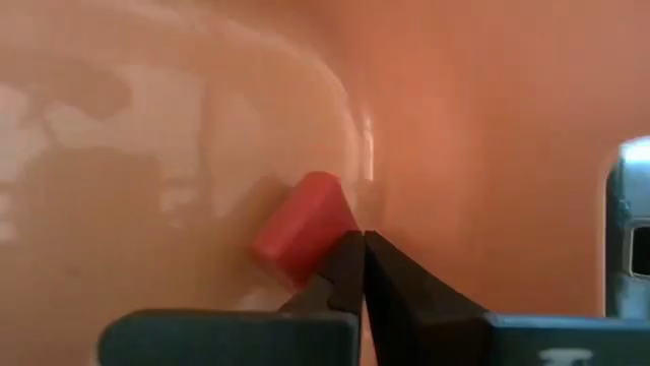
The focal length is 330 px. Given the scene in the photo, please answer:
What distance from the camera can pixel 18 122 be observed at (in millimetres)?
80

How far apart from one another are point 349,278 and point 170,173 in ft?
0.21

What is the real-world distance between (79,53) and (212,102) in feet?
0.12

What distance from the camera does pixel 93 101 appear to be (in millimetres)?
88

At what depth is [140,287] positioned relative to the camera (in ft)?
0.31

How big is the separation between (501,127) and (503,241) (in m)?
0.03

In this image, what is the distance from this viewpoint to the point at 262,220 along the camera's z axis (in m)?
0.11

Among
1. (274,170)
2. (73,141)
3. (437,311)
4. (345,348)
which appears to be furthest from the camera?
(274,170)

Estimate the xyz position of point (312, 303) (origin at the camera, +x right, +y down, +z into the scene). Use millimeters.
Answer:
(-3, 22, 60)

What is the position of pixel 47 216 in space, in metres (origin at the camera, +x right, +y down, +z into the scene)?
(-0.072, 0.008, 0.083)

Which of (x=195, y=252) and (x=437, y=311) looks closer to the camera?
(x=437, y=311)

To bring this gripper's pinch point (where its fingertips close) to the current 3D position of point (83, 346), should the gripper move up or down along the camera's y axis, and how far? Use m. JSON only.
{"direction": "down", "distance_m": 0.024}

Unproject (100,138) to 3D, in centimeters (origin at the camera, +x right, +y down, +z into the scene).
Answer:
(-6.3, -1.3, 8.9)

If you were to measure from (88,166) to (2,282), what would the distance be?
1.32 inches

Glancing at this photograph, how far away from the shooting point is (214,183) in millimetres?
106

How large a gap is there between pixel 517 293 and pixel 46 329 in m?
0.13

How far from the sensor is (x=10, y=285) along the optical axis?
80 millimetres

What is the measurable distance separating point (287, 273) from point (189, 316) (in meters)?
0.06

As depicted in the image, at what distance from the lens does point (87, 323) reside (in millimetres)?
88

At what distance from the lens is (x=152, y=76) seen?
0.10m

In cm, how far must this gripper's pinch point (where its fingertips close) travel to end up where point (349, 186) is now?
2.7

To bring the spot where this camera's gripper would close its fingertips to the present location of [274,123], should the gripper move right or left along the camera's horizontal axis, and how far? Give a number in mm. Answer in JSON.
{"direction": "left", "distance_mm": 29}

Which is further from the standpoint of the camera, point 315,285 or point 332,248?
point 332,248

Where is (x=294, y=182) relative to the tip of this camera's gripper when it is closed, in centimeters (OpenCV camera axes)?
(-2.2, -2.0, 1.0)

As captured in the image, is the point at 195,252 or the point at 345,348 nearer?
the point at 345,348

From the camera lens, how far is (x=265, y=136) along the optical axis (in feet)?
0.38

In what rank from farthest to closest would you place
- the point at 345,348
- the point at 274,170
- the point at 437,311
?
the point at 274,170
the point at 437,311
the point at 345,348
